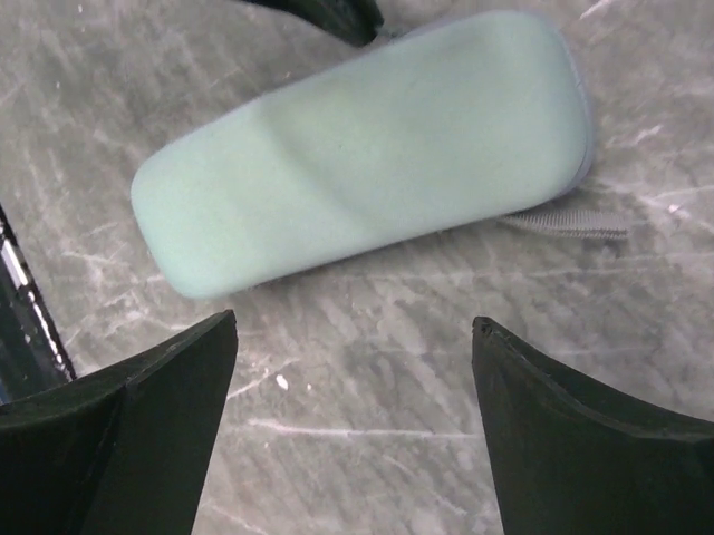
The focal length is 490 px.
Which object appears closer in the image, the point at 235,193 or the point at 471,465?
the point at 235,193

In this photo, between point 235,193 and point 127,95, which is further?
point 127,95

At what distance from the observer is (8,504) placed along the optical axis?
60mm

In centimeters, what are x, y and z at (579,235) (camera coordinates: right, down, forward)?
(9.2, -1.3, 19.7)

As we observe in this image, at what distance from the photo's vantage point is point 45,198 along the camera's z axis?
0.971ft

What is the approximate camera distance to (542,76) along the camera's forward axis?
0.490 feet

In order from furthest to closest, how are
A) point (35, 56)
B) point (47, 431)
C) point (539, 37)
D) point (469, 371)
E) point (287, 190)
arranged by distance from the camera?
point (35, 56) > point (469, 371) > point (287, 190) > point (539, 37) > point (47, 431)

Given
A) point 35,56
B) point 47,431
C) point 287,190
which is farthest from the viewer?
point 35,56

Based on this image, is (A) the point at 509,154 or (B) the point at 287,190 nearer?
(A) the point at 509,154

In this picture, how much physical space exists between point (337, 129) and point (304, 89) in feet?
0.063

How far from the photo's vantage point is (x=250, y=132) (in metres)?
0.181

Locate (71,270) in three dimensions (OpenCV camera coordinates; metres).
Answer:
(-0.172, 0.002, 0.295)

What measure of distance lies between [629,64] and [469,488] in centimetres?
19.5

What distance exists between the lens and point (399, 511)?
0.239 meters

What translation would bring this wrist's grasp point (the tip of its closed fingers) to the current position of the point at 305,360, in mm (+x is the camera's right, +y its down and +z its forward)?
(-25, 29, 98)

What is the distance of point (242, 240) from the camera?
0.192 m

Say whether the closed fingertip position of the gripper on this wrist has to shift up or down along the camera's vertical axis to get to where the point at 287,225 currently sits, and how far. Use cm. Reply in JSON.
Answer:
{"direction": "up", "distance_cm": 3.4}

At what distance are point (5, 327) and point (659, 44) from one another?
39.3cm

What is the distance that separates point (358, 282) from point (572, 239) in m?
0.097

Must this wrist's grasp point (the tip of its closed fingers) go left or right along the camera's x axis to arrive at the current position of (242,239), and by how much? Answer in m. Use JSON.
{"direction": "left", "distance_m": 0.043}

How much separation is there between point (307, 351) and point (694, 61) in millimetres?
206

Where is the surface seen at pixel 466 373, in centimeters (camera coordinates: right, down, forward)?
(5.0, 4.9, 22.0)

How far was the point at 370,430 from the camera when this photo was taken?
239 mm

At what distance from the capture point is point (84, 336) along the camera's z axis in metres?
0.298

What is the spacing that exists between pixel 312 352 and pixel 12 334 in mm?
214

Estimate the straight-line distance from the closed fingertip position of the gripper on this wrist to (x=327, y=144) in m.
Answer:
0.066

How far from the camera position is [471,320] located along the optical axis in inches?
8.50
